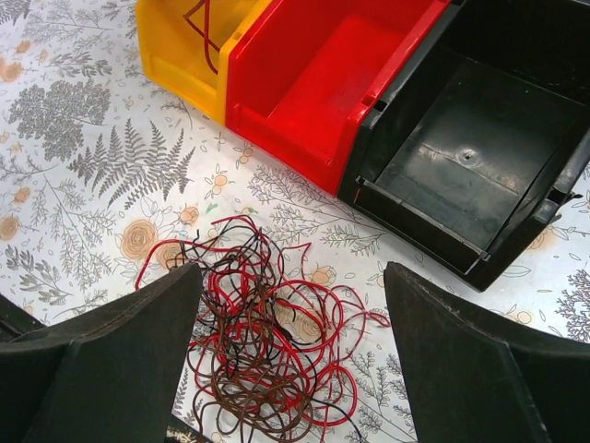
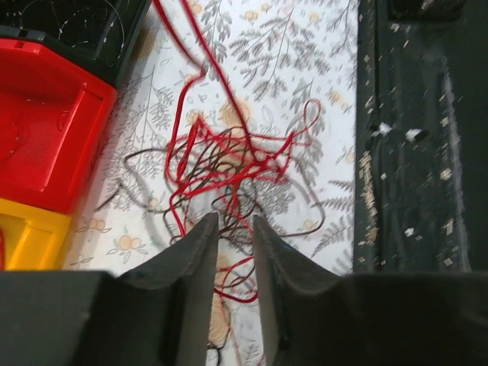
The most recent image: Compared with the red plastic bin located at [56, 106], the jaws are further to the right in the image.
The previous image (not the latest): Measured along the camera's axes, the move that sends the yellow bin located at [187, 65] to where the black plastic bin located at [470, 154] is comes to 24.5 cm to the right, 10.3 cm down and 7.4 cm back.
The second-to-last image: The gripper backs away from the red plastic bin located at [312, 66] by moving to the left.
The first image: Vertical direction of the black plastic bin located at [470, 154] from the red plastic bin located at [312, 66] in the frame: down
